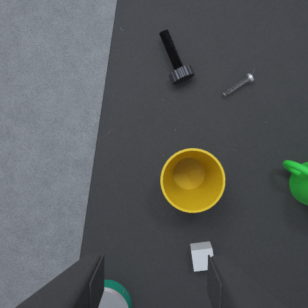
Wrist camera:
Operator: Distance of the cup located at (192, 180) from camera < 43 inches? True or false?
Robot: True.
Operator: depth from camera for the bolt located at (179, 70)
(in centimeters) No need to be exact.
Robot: I'd say 44 centimeters.
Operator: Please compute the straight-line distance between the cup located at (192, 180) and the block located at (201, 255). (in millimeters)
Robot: ~118 millimeters
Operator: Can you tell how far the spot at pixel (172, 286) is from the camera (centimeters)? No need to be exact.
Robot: It's about 48 centimeters away.
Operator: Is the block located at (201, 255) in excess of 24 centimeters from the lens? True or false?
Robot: True.
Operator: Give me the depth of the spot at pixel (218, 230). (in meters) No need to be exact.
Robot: It's about 0.48 meters away.
